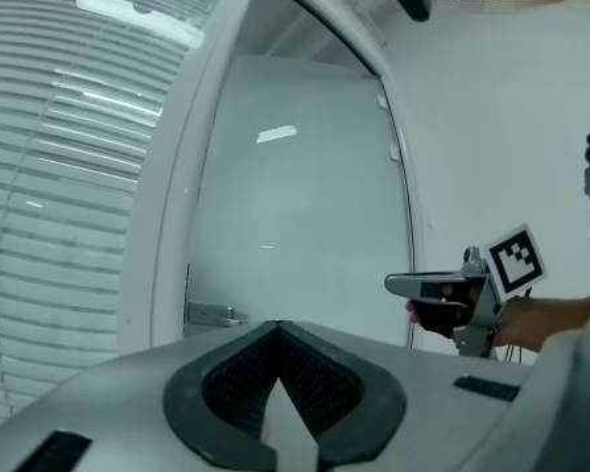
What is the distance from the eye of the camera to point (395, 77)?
4.152 ft

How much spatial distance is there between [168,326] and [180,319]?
1.8 centimetres

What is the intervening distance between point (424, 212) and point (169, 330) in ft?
3.858

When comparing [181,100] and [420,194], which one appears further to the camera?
[420,194]

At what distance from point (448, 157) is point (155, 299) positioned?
4.654 feet

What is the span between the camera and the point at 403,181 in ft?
3.072

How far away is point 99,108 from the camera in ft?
0.492

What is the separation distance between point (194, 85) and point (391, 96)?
4.152 feet

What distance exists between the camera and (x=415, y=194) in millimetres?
921

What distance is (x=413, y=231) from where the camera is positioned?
0.885 meters

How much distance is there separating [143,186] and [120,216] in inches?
1.77

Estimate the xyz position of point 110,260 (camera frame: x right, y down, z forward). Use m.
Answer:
(-0.200, 0.029, 0.164)

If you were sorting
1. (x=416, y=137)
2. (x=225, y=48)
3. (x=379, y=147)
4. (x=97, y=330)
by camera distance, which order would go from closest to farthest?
1. (x=97, y=330)
2. (x=225, y=48)
3. (x=379, y=147)
4. (x=416, y=137)

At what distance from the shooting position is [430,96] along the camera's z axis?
3.478 ft

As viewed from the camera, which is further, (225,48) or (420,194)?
(420,194)

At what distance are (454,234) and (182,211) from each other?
1.213m

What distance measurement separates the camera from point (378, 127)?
0.866 m

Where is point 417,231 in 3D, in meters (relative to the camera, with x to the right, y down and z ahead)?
(0.581, -0.018, 0.884)

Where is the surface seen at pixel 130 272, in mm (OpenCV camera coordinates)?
(-182, 43, 177)

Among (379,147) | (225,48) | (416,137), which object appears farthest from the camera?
(416,137)

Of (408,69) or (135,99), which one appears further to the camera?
(408,69)

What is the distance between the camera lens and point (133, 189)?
18.4 cm

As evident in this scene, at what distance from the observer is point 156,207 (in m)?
0.201
